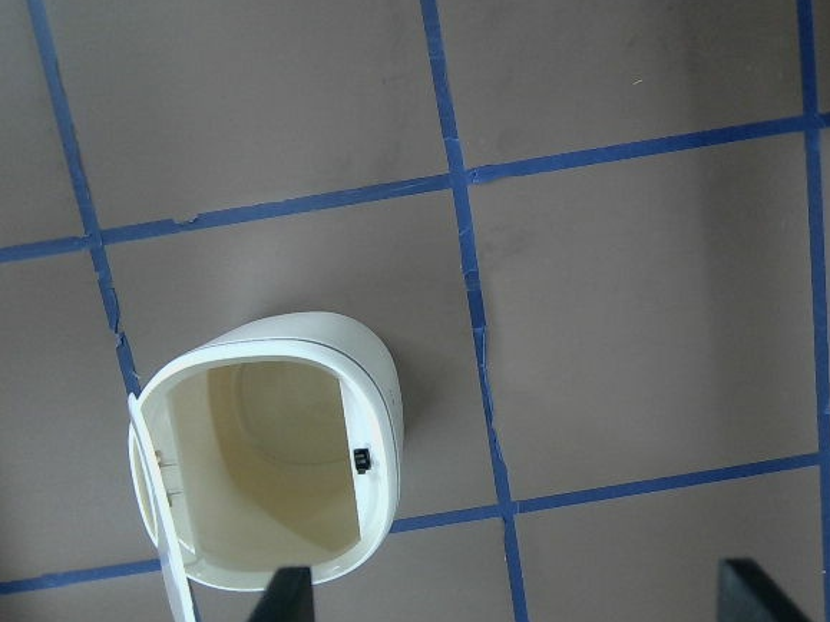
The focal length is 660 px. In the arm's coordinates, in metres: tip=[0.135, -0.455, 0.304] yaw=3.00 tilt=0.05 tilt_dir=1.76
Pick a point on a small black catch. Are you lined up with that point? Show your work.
Small black catch: at (361, 460)
Spot straight below the gripper: (473, 358)
Gap right in the picture ~ -0.059 m
Gap up in the picture ~ -0.025 m
Picture right, in the arm's axes = (cos(yaw), sin(yaw)) = (cos(3.00), sin(3.00)) = (-0.990, 0.141)
Picture up, in the arm's axes = (-sin(yaw), cos(yaw)) = (-0.141, -0.990)
Move = gap right * picture right + gap up * picture up = -0.059 * (-0.990, 0.141) + (-0.025) * (-0.141, -0.990) = (0.062, 0.016) m
Target = tip + move = (0.135, -0.455) + (0.062, 0.016) = (0.197, -0.439) m
Distance to move = sqrt(0.062**2 + 0.016**2) = 0.064 m
Lined up (within 0.02 m)? 0.064 >= 0.02, so no
